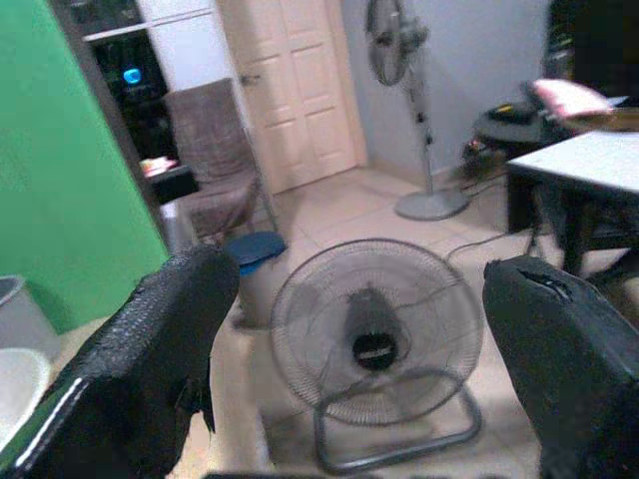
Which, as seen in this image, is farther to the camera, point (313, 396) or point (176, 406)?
point (313, 396)

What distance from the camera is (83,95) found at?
1.204ft

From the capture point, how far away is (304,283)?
832 mm

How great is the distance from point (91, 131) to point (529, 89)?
1.000m

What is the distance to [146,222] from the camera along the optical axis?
41.7 centimetres

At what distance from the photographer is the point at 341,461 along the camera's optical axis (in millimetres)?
904

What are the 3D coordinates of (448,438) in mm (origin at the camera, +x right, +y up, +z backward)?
(276, -426, -880)

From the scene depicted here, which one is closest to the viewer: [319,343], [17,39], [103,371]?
[103,371]

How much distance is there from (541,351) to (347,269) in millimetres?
771

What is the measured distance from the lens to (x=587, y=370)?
0.064 m

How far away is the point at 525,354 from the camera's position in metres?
0.082

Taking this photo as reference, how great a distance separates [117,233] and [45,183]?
7.6cm

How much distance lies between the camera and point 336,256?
2.713 ft

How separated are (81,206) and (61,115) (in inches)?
3.33

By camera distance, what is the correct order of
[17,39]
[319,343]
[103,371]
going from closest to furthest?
[103,371] → [17,39] → [319,343]

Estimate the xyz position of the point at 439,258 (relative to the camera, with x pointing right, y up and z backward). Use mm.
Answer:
(226, -34, -780)

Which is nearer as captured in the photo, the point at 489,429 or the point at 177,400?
the point at 177,400

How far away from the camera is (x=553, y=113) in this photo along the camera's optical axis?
884 mm

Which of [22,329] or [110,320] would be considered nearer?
[110,320]

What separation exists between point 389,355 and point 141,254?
21.12 inches

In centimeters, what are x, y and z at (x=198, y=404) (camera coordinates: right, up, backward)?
(-2.3, -3.1, -7.7)

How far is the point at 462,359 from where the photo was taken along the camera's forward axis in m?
0.818

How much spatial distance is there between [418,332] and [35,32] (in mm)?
762
